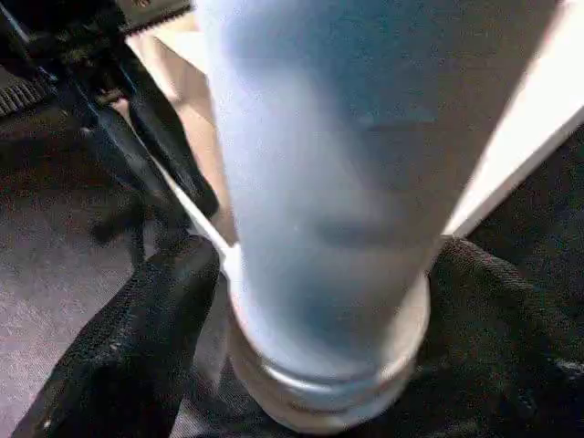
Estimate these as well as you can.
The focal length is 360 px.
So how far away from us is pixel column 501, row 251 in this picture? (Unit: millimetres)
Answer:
about 179 mm
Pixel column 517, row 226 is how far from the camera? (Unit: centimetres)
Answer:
about 18.9 cm
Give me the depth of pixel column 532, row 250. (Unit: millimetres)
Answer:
about 180 mm
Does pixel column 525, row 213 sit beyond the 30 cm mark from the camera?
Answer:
no
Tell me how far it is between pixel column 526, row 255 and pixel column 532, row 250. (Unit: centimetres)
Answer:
about 0.6 cm
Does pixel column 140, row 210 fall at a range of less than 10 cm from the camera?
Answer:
no
